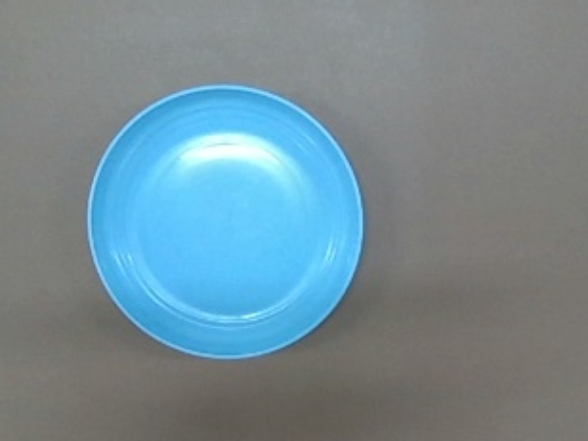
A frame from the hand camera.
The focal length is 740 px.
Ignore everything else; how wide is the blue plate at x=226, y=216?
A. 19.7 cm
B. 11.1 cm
A. 19.7 cm

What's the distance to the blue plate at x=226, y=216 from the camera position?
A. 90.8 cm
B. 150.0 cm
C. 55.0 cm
C. 55.0 cm

